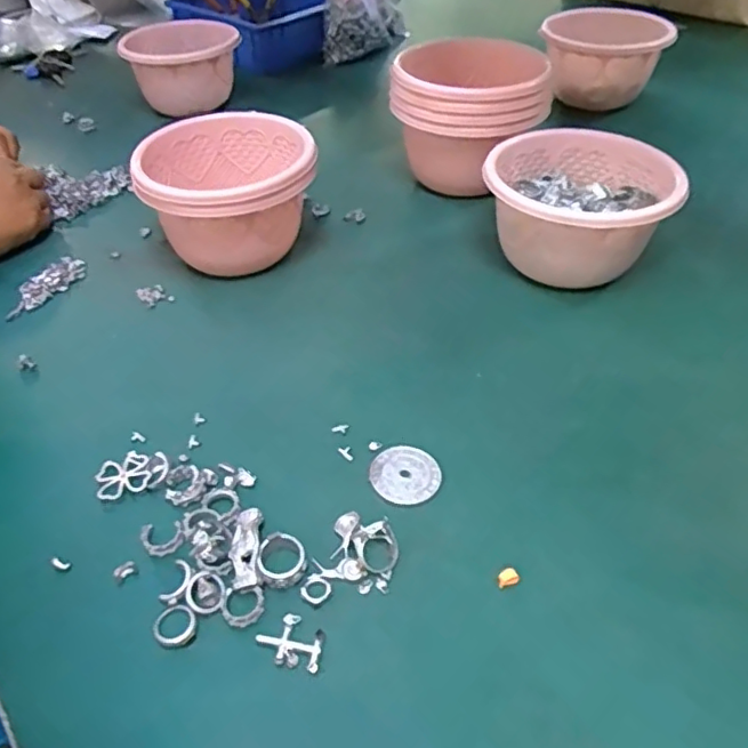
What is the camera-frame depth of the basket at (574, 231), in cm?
55.9
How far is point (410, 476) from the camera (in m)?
0.41
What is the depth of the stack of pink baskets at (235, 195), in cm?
57.7
